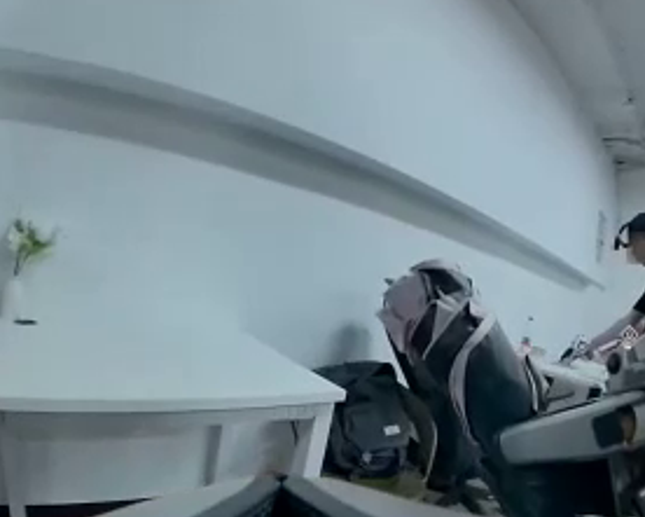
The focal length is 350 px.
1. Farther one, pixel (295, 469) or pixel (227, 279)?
pixel (227, 279)
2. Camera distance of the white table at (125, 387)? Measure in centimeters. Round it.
52 cm
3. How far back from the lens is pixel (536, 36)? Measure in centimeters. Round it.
235 cm
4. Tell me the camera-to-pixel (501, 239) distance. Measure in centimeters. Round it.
224 cm
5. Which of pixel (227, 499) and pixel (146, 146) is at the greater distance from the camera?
pixel (146, 146)
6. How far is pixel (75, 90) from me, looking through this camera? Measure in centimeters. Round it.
87 cm
